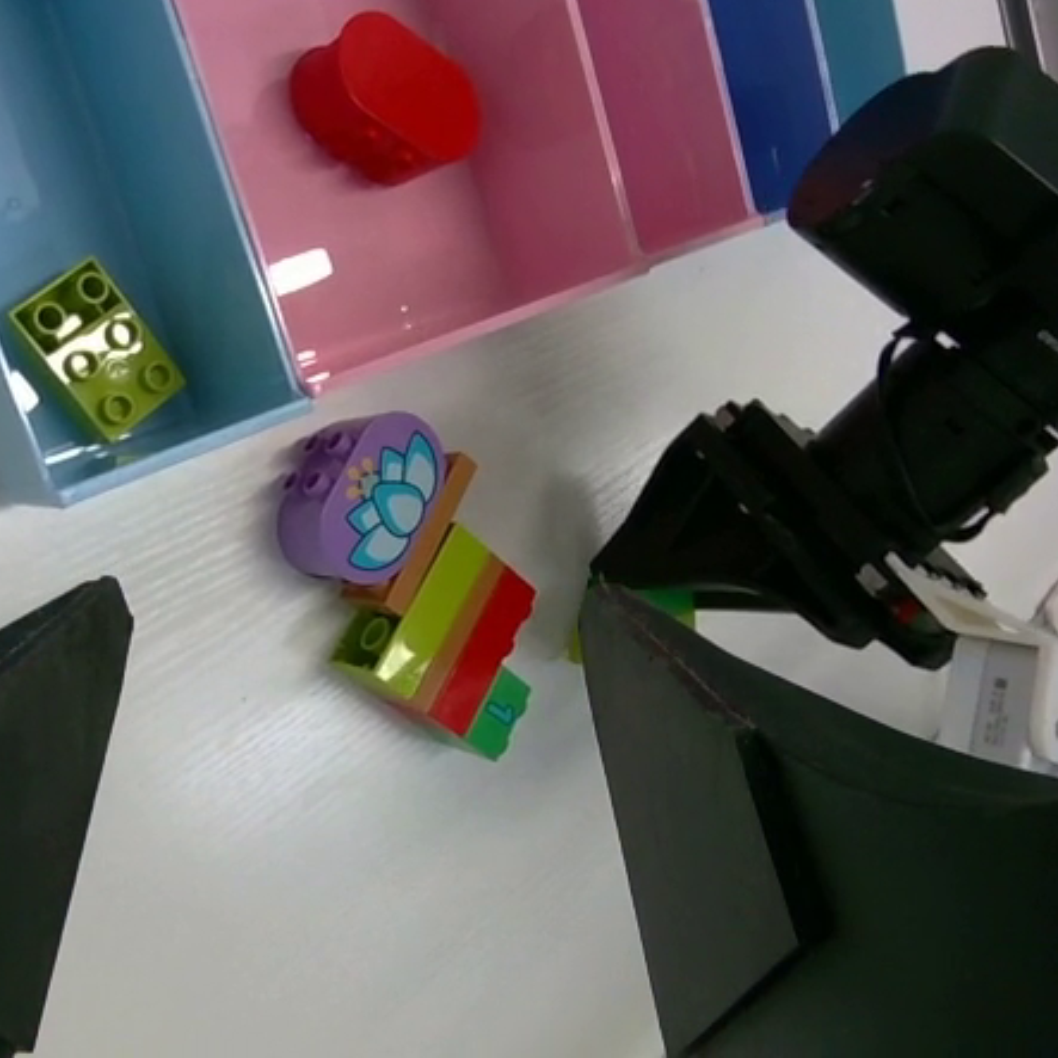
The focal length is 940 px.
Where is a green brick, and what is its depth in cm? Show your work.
Location: (82, 330)
Edge pixels: (47, 286), (144, 416)
Apparent size = √((144 - 47)² + (416 - 286)²) = 162 px
Actual size ≈ 4.7 cm
Depth = focal length × actual size / apparent size = 940 × 4.7 / 162 = 27.3 cm
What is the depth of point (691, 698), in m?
0.096
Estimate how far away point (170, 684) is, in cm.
31.0
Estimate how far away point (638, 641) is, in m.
0.116
